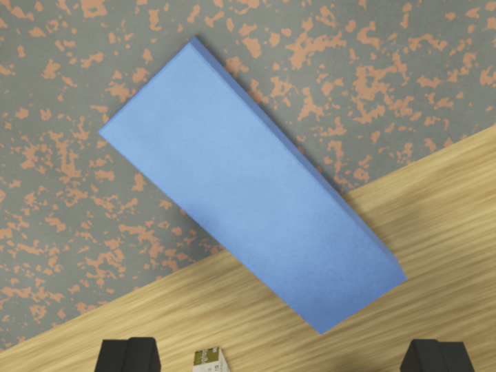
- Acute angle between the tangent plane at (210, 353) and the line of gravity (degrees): 0°
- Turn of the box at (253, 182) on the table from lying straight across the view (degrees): 48°
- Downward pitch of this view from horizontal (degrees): 64°
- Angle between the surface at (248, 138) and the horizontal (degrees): 0°
